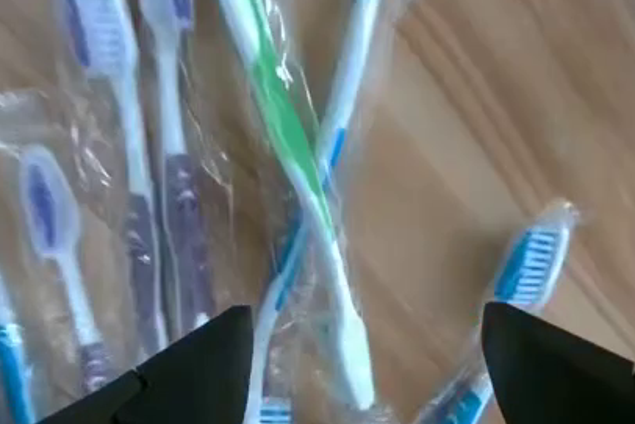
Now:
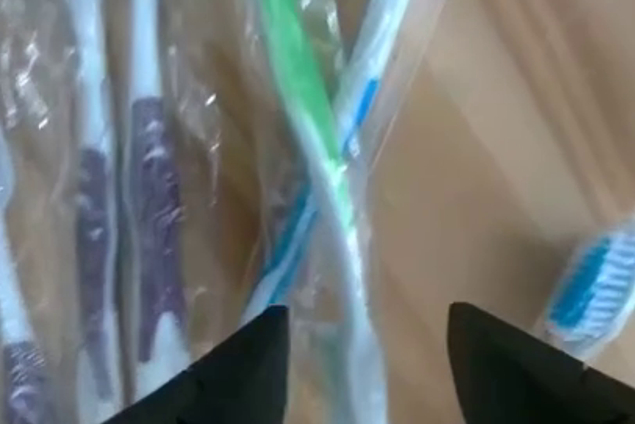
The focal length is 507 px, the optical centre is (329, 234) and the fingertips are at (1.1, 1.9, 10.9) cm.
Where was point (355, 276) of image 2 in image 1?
[339, 274]
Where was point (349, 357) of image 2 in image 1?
[340, 335]
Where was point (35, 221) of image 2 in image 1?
[100, 253]
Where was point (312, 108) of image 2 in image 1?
[297, 156]
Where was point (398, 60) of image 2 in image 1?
[359, 115]
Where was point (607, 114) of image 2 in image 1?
[524, 136]
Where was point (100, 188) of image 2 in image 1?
[146, 223]
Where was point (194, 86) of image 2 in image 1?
[211, 145]
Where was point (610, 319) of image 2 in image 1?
[536, 292]
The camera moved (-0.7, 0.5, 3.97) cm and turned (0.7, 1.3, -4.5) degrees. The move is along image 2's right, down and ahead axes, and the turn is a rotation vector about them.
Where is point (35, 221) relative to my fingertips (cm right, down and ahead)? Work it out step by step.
In image 1: (100, 253)
Lens distortion: small
With the camera's turn undone = (100, 253) rotated by (-0.7, -1.3, 4.5) degrees = (85, 241)
Parallax in x = 85 - 35 = 50 px
Pixels from centre = 85 - 329 = -244 px
Depth = (focal length · move right - pixels from centre · move ahead) / parallax = (507 · (-0.7) - (-244) · 3.97) / 50 = (-354.9 - (-968.68)) / 50 = 613.78 / 50 = 12.3 cm
Right of the camera = (x - centre x) · depth / focal length = (35 - 329) · 12.3 / 507 = -7.1 cm
Down from the camera = (y - centre y) · depth / focal length = (221 - 234) · 12.3 / 507 = -0.3 cm
From the fingertips = (right, down, depth) - fingertips = (-7.1, -0.3, 12.3) - (1.1, 1.9, 10.9) = (-8.2, -2.2, 1.4) cm
Is that point where the fingertips would close? no
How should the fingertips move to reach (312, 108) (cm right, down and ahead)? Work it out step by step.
In image 1: (297, 156)
Lens distortion: small
With the camera's turn undone = (297, 156) rotated by (-0.7, -1.3, 4.5) degrees = (291, 159)
Parallax in y = 159 - 108 = 51 px
Pixels from centre = 159 - 234 = -75 px
Depth = (focal length · move down - pixels from centre · move ahead) / parallax = (507 · 0.5 - (-75) · 3.97) / 51 = (253.5 - (-297.75)) / 51 = 551.25 / 51 = 10.8 cm
Right of the camera = (x - centre x) · depth / focal length = (312 - 329) · 10.8 / 507 = -0.4 cm
Down from the camera = (y - centre y) · depth / focal length = (108 - 234) · 10.8 / 507 = -2.7 cm
From the fingertips = (right, down, depth) - fingertips = (-0.4, -2.7, 10.8) - (1.1, 1.9, 10.9) = (-1.5, -4.6, -0.1) cm
Is that point where the fingertips would close? no
